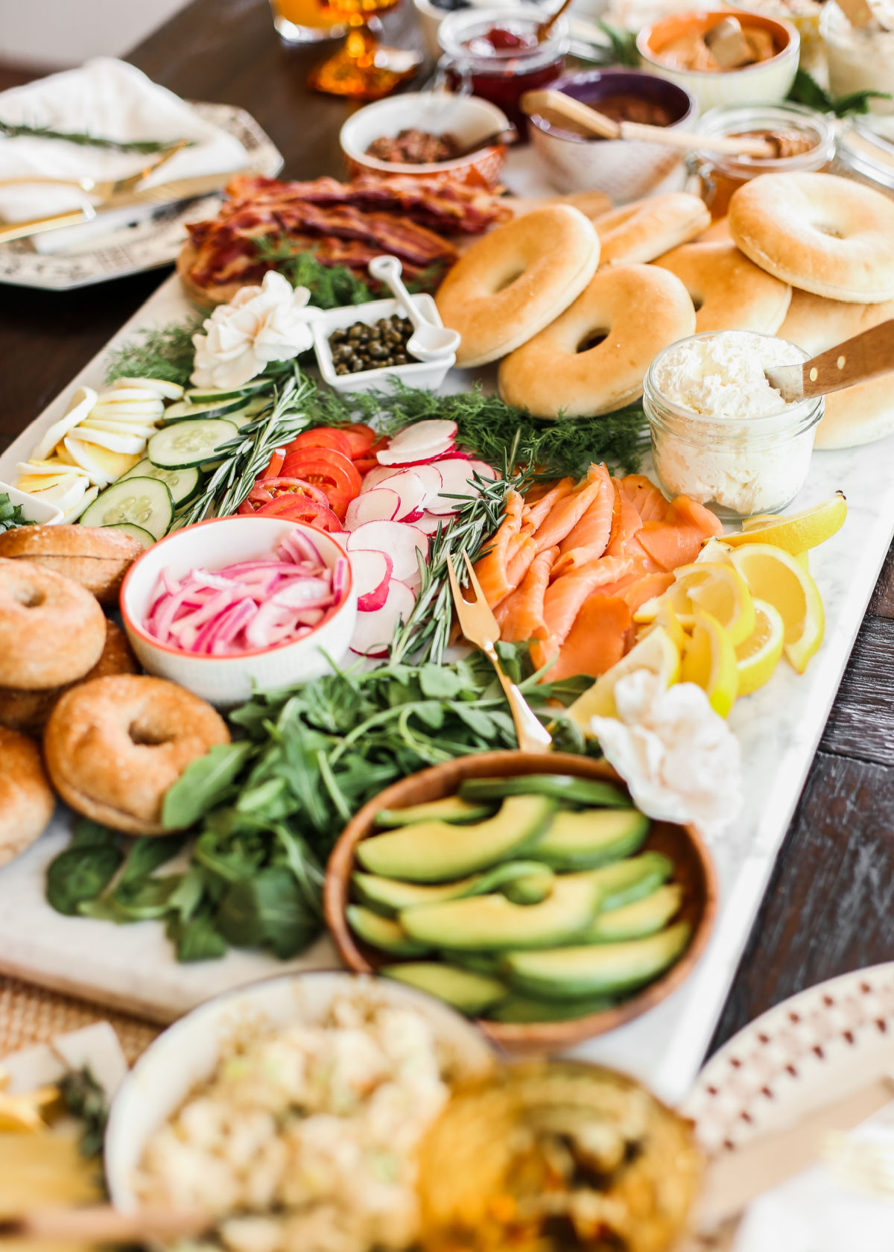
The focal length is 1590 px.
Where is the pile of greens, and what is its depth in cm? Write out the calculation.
Location: (290, 799)
Edge pixels: (62, 911), (527, 660)
Span in pixels = √((527 − 62)² + (911 − 660)²) = 528 px
Actual span ≈ 22.8 cm
Distance from the camera = focal length × actual span ÷ span in pixels = 1590 × 22.8 ÷ 528 = 68.7 cm
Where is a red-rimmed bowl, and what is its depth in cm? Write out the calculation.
Location: (243, 666)
Edge pixels: (123, 583), (349, 641)
Span in pixels = √((349 − 123)² + (641 − 583)²) = 233 px
Actual span ≈ 10.7 cm
Distance from the camera = focal length × actual span ÷ span in pixels = 1590 × 10.7 ÷ 233 = 73.0 cm
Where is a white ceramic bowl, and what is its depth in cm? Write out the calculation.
Location: (229, 1019)
Edge pixels: (113, 1106), (428, 997)
Span in pixels = √((428 − 113)² + (1106 − 997)²) = 333 px
Actual span ≈ 12.5 cm
Distance from the camera = focal length × actual span ÷ span in pixels = 1590 × 12.5 ÷ 333 = 59.7 cm
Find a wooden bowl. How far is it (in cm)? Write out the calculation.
Location: (511, 766)
Edge pixels: (342, 834), (706, 939)
Span in pixels = √((706 − 342)² + (939 − 834)²) = 379 px
Actual span ≈ 15.4 cm
Distance from the camera = focal length × actual span ÷ span in pixels = 1590 × 15.4 ÷ 379 = 64.6 cm
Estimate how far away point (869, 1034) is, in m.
0.65
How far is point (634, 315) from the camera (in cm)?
87.5
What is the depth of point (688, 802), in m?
0.66
